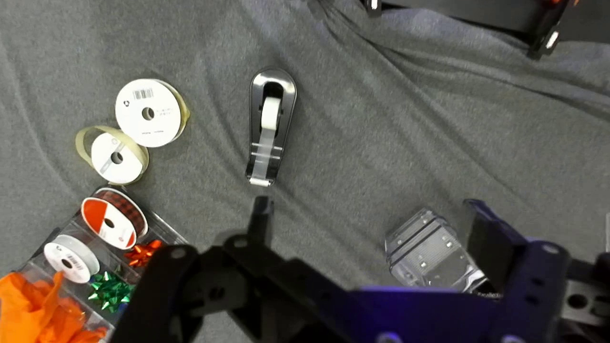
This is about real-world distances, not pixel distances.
As the crow flies, pixel [442, 176] to pixel [335, 225] is 17.8 cm.
Measured point to point, pixel [406, 240] and pixel [369, 85] are 24.1 cm apart.
The distance between the camera and pixel [442, 176] comes out to 51.8 cm.
From pixel [129, 210] to pixel [560, 143] it is 62.2 cm.
The depth at pixel [406, 240] is 53.8 cm.
